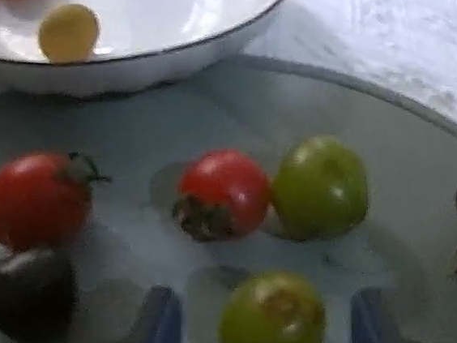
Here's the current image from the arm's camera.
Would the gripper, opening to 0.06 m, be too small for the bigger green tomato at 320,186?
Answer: No.
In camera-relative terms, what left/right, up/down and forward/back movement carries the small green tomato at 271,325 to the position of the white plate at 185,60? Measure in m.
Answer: Left 0.030 m / up 0.077 m / forward 0.059 m.
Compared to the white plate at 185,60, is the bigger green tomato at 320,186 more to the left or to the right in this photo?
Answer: Right.
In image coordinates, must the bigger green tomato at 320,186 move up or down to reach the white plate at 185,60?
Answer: Up.
